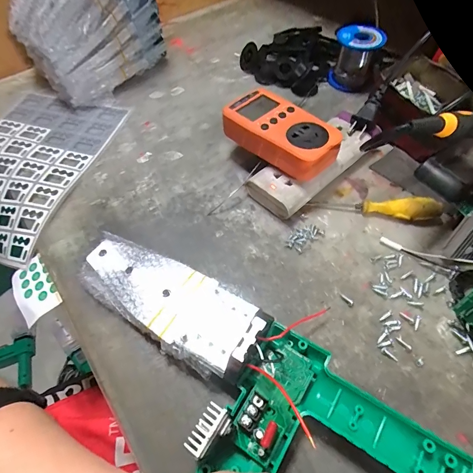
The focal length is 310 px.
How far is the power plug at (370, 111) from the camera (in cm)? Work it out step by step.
Edges: (382, 83), (366, 132)
Real size parallel to the image plane ~ 6.1 cm
Size in the image = sqrt((382 - 366)**2 + (132 - 83)**2) = 52 px
Distance = focal length * real size / size in the image = 310 * 6.1 / 52 = 36.4 cm
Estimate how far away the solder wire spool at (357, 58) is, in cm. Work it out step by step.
Edges: (364, 24), (351, 92)
Real size parallel to the image plane ~ 10.0 cm
Size in the image = sqrt((364 - 351)**2 + (92 - 24)**2) = 69 px
Distance = focal length * real size / size in the image = 310 * 10.0 / 69 = 44.9 cm
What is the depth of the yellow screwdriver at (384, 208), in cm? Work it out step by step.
Edges: (306, 205), (444, 205)
Real size parallel to the image plane ~ 14.7 cm
Size in the image = 444 - 306 = 138 px
Distance = focal length * real size / size in the image = 310 * 14.7 / 138 = 33.0 cm
